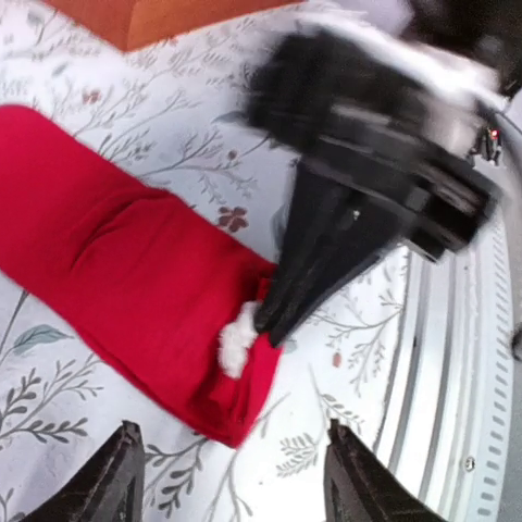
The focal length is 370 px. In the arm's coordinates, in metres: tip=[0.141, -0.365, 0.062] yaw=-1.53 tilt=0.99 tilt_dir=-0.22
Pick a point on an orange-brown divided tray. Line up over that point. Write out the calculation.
Orange-brown divided tray: at (131, 24)
Where the gripper would land: (183, 441)
Gap right in the image ≈ -0.063 m
Gap up in the image ≈ 0.250 m
Image right, in the arm's axes = (cos(yaw), sin(yaw)) = (cos(-1.53), sin(-1.53)) = (0.041, -0.999)
Image up, in the arm's axes = (-sin(yaw), cos(yaw)) = (0.999, 0.041)
Move = gap right × image right + gap up × image up = -0.063 × (0.041, -0.999) + 0.250 × (0.999, 0.041) = (0.247, 0.073) m
Target = tip + move = (0.141, -0.365) + (0.247, 0.073) = (0.388, -0.292) m
Length of the move = √(0.247² + 0.073²) = 0.258 m
Lined up to begin with (within 0.02 m)? 0.258 ≥ 0.02, so no
